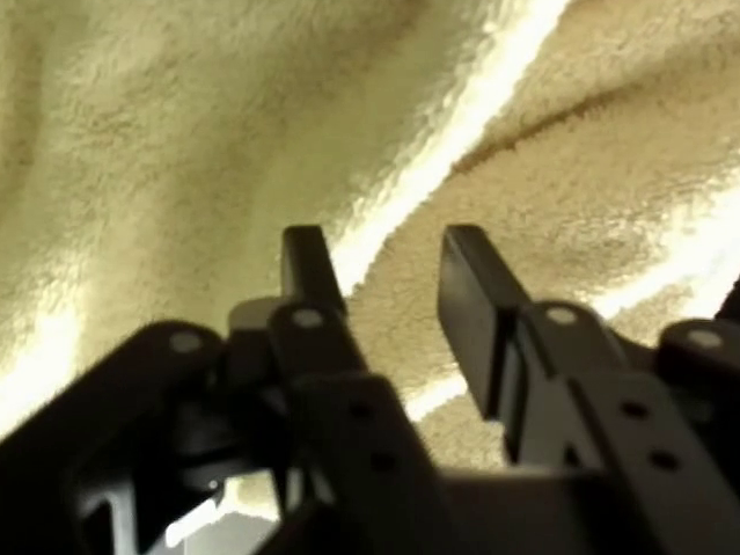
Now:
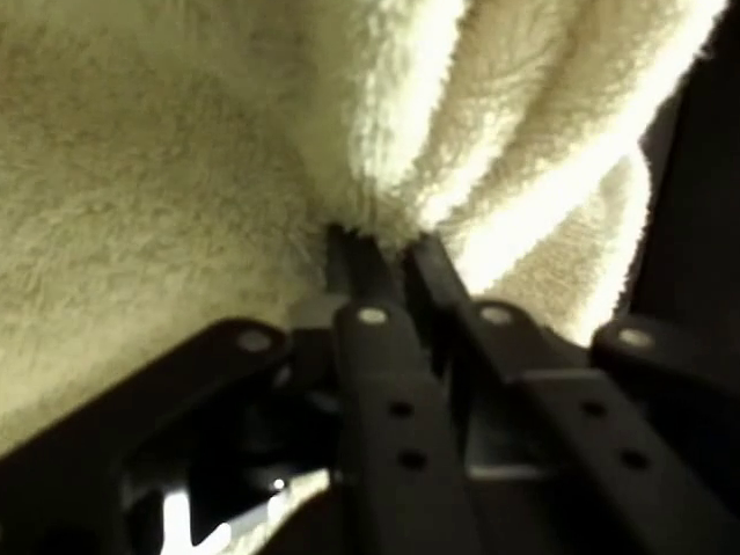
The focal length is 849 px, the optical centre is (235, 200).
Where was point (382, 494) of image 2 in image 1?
on the gripper
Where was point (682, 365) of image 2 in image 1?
on the gripper
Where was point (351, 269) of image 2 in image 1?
moved
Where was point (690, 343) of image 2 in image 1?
on the gripper
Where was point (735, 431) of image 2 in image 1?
on the gripper
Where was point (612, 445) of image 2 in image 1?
on the gripper
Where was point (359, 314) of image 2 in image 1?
on the gripper
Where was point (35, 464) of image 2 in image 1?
on the gripper
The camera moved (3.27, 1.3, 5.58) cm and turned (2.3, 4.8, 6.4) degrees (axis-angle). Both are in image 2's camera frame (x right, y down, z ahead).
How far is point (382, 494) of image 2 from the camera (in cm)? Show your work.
Match in image 1: it moves with the camera, so can't triangulate
Depth by eye ≈ 8.3 cm
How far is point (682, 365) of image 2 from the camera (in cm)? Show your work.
Match in image 1: it moves with the camera, so can't triangulate
Depth by eye ≈ 11.4 cm
